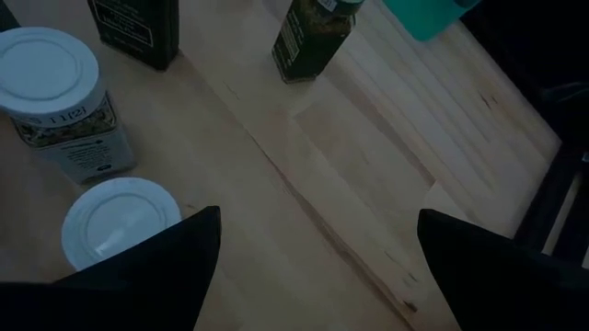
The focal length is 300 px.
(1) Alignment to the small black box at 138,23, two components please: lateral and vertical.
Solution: The end effector points straight at the small black box at 138,23 after shifting 0.126 m left and 0.078 m up.
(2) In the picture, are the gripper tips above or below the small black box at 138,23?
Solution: In the picture, the gripper tips are below the small black box at 138,23.
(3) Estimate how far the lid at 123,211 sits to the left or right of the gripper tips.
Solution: The side offset from the fingertips to the lid at 123,211 works out to 0.084 m left.
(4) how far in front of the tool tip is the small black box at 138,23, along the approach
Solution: The approach-axis offset between the TCP and the small black box at 138,23 is 0.142 m.
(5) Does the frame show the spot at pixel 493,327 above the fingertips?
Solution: No.
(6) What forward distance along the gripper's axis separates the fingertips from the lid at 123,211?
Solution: Along where the gripper points, the separation between its tips and the lid at 123,211 is 0.015 m.
